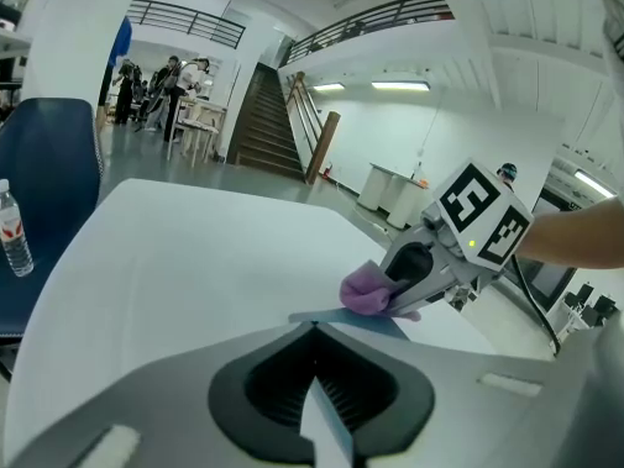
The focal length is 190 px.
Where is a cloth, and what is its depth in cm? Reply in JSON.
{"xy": [368, 288], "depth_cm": 21.5}
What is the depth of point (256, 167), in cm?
260.3
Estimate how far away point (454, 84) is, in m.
2.032
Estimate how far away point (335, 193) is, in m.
3.142
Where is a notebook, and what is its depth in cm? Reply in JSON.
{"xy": [350, 319], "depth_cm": 21.8}
